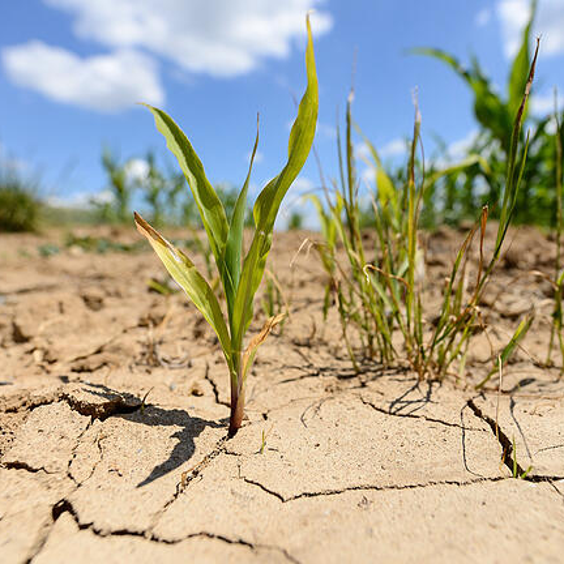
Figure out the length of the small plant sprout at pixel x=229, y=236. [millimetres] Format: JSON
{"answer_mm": 235}
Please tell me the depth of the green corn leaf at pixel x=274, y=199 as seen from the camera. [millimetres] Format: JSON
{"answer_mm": 291}
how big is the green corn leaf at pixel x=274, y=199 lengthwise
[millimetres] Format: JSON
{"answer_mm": 183}
